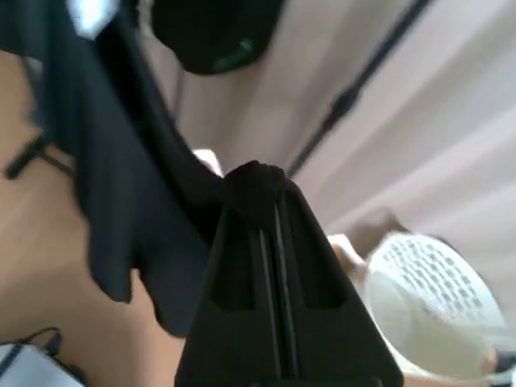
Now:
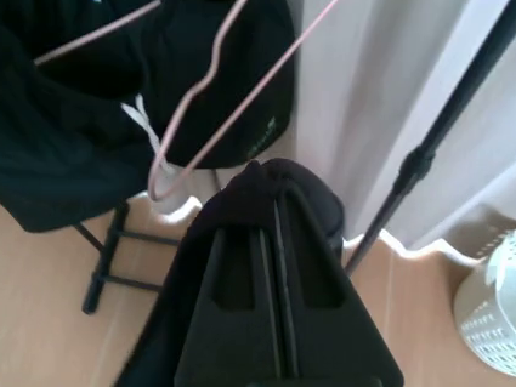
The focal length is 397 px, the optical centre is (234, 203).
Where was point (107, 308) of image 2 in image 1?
[29, 180]
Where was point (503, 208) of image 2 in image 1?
[401, 214]
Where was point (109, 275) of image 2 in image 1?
[43, 153]
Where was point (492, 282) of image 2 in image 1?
[369, 266]
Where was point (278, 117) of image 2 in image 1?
[255, 44]
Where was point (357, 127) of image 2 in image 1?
[315, 91]
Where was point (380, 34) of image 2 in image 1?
[361, 6]
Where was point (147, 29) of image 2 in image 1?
out of view
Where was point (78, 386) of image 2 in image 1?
out of view
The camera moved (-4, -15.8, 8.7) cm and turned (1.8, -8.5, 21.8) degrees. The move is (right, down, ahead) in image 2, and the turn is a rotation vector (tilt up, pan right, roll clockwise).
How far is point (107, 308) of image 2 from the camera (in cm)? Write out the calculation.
Match in image 1: (29, 180)
Lens distortion: small
With the camera's turn undone = (29, 180) rotated by (-1.8, 8.5, -21.8) degrees = (105, 256)
Parallax in y = 256 - 308 = -52 px
Pixels from centre = 256 - 203 = 53 px
Depth = (focal length * move down - pixels from centre * move ahead) / parallax = (397 * (-15.8) - 53 * 8.7) / (-52) = (-6272.6 - 461.1) / (-52) = -6733.7 / (-52) = 129.5 cm
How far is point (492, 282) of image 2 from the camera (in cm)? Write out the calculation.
Match in image 1: (369, 266)
Lens distortion: small
With the camera's turn undone = (369, 266) rotated by (-1.8, 8.5, -21.8) degrees = (456, 213)
Parallax in y = 213 - 282 = -69 px
Pixels from centre = 213 - 203 = 10 px
Depth = (focal length * move down - pixels from centre * move ahead) / parallax = (397 * (-15.8) - 10 * 8.7) / (-69) = (-6272.6 - 87) / (-69) = -6359.6 / (-69) = 92.2 cm
